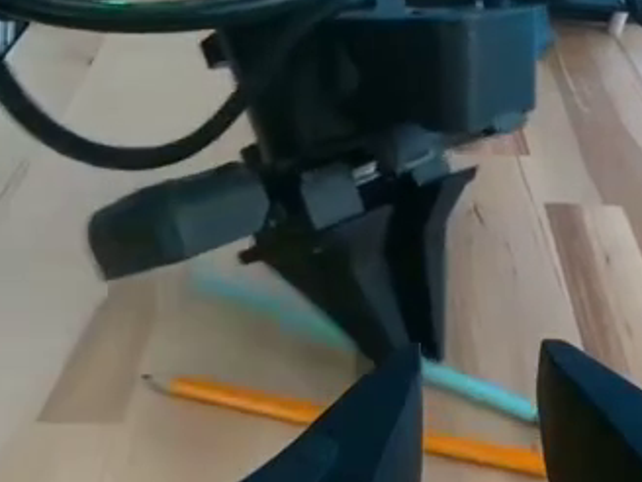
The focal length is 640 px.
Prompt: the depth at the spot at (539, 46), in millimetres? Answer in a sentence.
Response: The estimated depth of the spot at (539, 46) from the camera is 200 millimetres.

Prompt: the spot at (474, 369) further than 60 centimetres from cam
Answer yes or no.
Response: no

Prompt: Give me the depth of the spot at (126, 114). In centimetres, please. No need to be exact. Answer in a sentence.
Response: The z-distance from the camera to the spot at (126, 114) is 38 centimetres.

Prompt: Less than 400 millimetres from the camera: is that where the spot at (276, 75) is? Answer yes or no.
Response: yes

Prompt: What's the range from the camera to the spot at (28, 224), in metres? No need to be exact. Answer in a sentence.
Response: Looking through the camera, the spot at (28, 224) is about 0.32 metres away.

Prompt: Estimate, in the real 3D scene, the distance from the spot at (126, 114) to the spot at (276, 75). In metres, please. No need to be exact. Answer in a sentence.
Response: The distance of the spot at (126, 114) from the spot at (276, 75) is about 0.19 metres.

